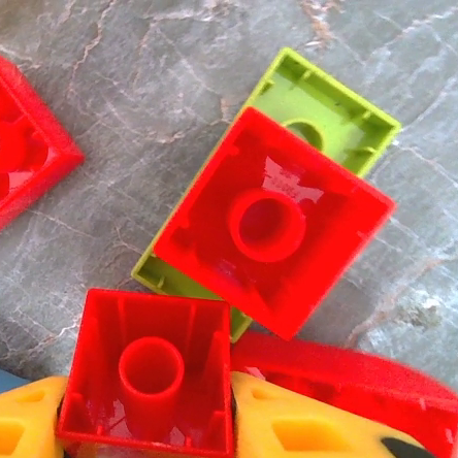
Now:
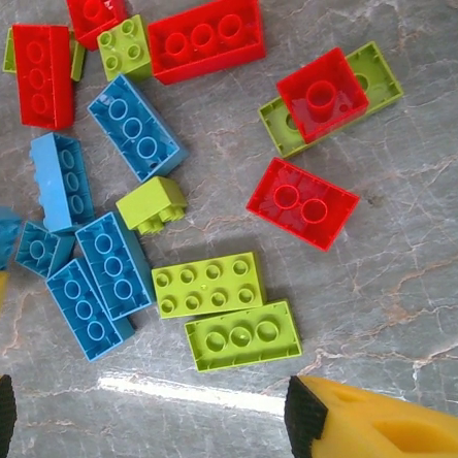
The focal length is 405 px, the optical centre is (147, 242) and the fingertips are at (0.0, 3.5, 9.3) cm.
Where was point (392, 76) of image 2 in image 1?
[361, 101]
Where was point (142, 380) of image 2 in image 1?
out of view
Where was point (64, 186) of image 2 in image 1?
out of view
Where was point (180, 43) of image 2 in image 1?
out of view
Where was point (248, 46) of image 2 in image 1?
[39, 169]
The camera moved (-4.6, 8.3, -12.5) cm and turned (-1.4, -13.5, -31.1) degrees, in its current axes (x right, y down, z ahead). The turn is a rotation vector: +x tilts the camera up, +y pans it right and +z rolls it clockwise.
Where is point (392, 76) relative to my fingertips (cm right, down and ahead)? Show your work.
Same point in image 1: (361, 101)
Lens distortion: small
Without the rotation = (361, 101) rotated by (1.4, 13.5, 31.1) degrees = (559, 248)
Disparity in y = 248 - 76 = 172 px
Pixels from centre = 248 - 242 = 6 px
Depth = (focal length · move down - pixels from centre · move ahead) / disparity = (405 · 8.3 - 6 · (-12.5)) / 172 = (3361.5 - (-75)) / 172 = 3436.5 / 172 = 20.0 cm
Right of the camera ≈ 12.3 cm
Down from the camera ≈ -8.3 cm
From the fingertips = (right, down, depth) - fingertips = (12.3, -8.3, 20.0) - (0.0, 3.5, 9.3) = (12.3, -11.8, 10.7) cm
Between the fingers? no
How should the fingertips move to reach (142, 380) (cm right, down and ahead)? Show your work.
Same point in image 1: out of view, so can't triangulate
Estimated depth ≈ 28.0 cm
Right of the camera = (x - centre x) · depth / focal length = (142 - 147) · 28.0 / 405 = -0.3 cm
Down from the camera = (y - centre y) · depth / focal length = (380 - 242) · 28.0 / 405 = 9.5 cm
From the fingertips = (right, down, depth) - fingertips = (-0.3, 9.5, 28.0) - (0.0, 3.5, 9.3) = (-0.3, 6.0, 18.7) cm
Between the fingers? no
